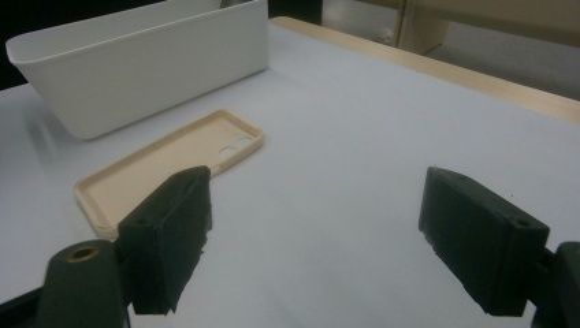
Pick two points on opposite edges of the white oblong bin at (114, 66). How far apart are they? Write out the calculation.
Physical span ≈ 25.5 cm
Edge pixels: (37, 90), (266, 38)
Span in pixels = √((266 − 37)² + (90 − 38)²) = 235 px
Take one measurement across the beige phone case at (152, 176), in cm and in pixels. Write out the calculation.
Physical span ≈ 16.9 cm
Edge pixels: (87, 215), (246, 121)
Span in pixels = √((246 − 87)² + (215 − 121)²) = 185 px
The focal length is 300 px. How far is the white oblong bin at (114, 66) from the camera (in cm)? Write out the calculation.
Distance = focal length × physical span ÷ span in pixels = 300 × 25.5 ÷ 235 = 32.6 cm
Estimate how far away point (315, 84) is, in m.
0.39
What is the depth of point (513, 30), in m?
1.34
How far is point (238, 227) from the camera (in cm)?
23.2
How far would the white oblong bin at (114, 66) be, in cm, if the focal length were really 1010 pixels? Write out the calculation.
Distance = focal length × physical span ÷ span in pixels = 1010 × 25.5 ÷ 235 = 109.6 cm
